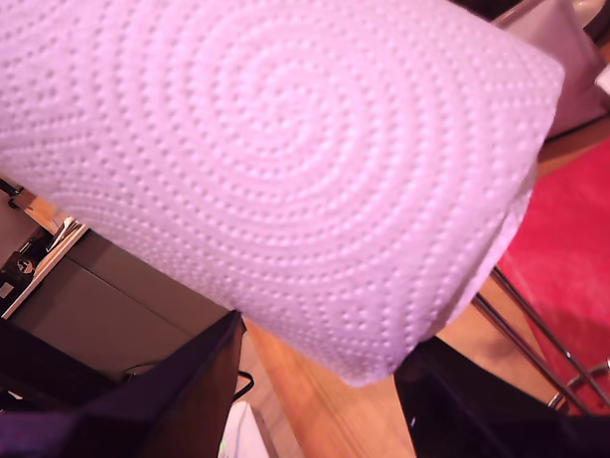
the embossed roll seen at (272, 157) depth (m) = 0.093
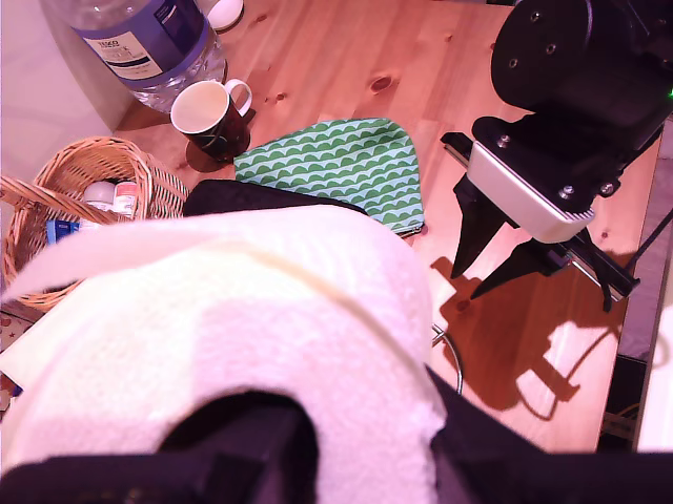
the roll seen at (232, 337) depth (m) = 0.094
